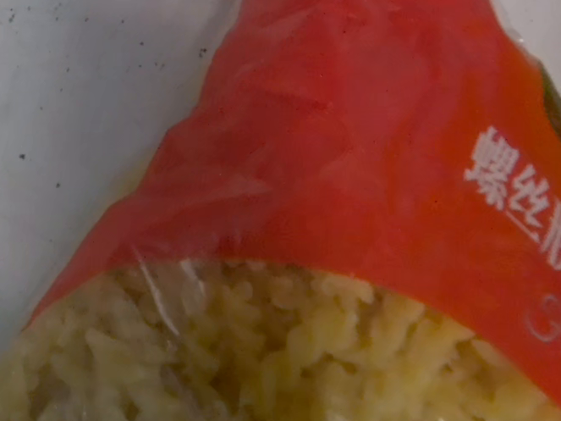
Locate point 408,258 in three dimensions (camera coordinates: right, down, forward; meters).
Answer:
(0.018, 0.007, 0.104)

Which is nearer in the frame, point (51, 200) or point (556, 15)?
point (51, 200)

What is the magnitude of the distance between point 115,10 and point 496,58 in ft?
0.268

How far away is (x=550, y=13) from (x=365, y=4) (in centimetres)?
14.3

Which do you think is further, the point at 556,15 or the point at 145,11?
the point at 556,15

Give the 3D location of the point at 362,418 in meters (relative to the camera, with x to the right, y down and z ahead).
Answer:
(0.010, 0.029, 0.099)

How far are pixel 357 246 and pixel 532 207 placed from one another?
4.3 centimetres

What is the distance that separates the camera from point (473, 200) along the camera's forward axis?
0.380ft

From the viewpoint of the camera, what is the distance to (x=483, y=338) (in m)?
0.111

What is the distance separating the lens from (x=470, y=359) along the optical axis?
110mm

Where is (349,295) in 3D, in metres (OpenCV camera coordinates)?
(0.009, 0.012, 0.097)

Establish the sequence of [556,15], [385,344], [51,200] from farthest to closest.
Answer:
[556,15] → [51,200] → [385,344]

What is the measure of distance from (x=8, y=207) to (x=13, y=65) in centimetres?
3.1

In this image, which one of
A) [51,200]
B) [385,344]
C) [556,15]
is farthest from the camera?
[556,15]

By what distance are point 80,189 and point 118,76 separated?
1.09 inches

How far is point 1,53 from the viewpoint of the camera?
115mm

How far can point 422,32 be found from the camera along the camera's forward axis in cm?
11.9

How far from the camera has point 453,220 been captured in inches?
4.41

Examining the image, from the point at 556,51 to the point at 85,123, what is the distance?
0.177 metres

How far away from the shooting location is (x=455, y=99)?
11.8 cm

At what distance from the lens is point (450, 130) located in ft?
0.380

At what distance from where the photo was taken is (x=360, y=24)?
11.3 cm
